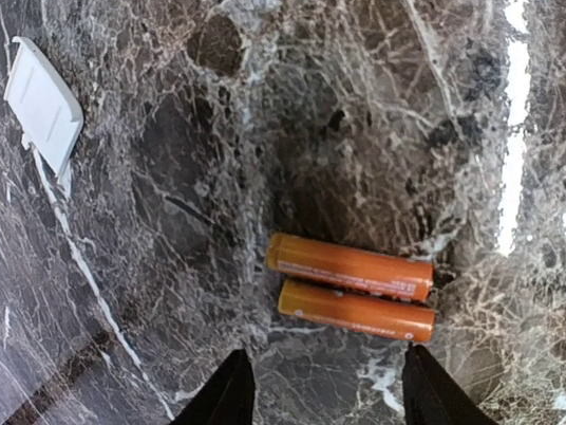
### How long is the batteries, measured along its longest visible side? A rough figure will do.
0.04 metres

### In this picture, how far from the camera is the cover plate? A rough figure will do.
0.11 metres

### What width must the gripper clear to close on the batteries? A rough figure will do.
0.01 metres

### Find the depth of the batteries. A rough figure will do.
0.09 metres

